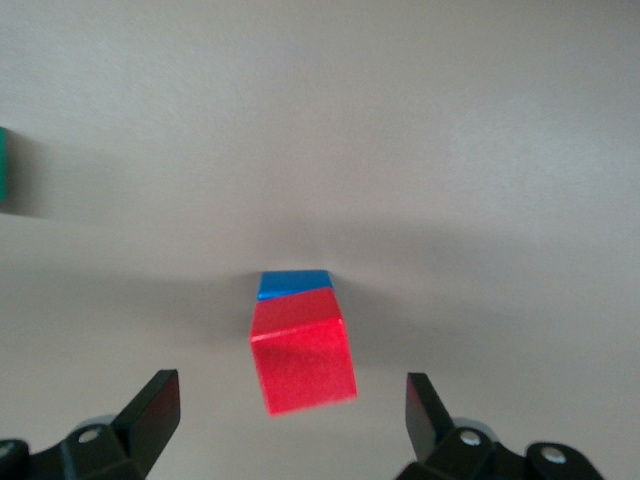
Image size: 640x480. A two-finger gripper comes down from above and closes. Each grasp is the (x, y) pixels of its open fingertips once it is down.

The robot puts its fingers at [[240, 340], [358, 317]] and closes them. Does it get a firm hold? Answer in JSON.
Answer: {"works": true}

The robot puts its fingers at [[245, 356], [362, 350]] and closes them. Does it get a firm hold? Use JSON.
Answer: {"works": true}

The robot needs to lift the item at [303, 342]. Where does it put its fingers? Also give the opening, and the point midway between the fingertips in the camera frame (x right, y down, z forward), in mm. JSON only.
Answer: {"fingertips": [[241, 350], [361, 326]], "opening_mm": 71, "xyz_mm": [-12, 57, 226]}

